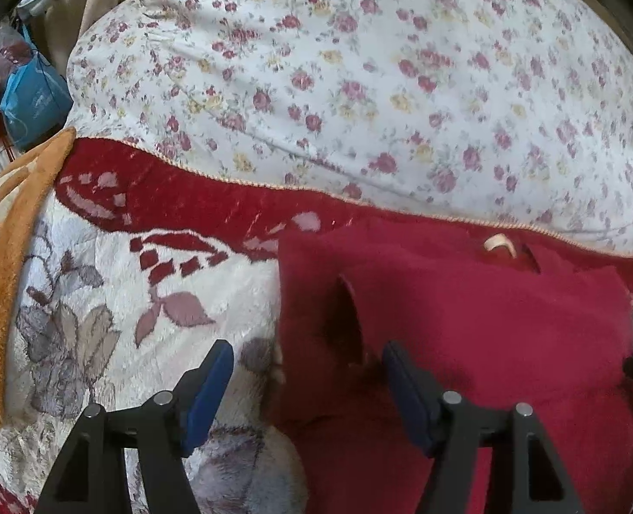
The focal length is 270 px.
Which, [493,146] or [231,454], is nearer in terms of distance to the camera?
[231,454]

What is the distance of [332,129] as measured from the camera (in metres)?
0.284

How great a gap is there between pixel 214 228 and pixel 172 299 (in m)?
0.098

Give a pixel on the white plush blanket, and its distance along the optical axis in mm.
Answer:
(96, 330), 173 mm

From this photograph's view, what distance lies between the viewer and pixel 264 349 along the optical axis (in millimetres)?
154

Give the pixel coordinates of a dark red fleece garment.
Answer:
(463, 330)

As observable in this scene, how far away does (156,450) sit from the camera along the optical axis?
0.148ft

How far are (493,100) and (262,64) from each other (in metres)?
0.300

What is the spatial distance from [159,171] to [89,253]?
0.459ft

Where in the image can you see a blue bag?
[31,101]

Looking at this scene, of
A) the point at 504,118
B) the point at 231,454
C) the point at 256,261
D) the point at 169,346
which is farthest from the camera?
the point at 504,118

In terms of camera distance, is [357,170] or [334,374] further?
[357,170]

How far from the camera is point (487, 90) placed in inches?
9.32

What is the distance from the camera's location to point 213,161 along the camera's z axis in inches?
12.36

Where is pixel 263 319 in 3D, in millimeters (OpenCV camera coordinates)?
(-35, 41, 171)

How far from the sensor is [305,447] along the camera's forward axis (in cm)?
11.2

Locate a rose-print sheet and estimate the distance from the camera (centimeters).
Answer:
(355, 93), 26.9 centimeters

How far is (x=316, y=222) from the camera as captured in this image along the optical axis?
259mm

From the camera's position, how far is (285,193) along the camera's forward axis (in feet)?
1.012

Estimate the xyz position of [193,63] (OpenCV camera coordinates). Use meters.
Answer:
(-0.167, -0.276, 0.269)

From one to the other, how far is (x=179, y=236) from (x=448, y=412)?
0.925ft
